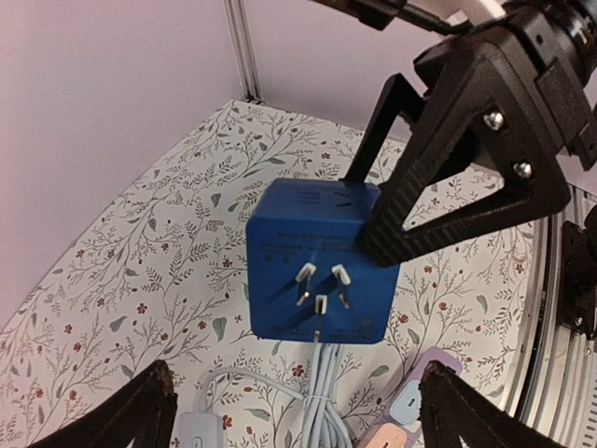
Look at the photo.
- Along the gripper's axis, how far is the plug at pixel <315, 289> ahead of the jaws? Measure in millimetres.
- about 38 millimetres
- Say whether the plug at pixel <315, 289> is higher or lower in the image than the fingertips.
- higher
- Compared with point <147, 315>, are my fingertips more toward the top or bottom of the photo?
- bottom
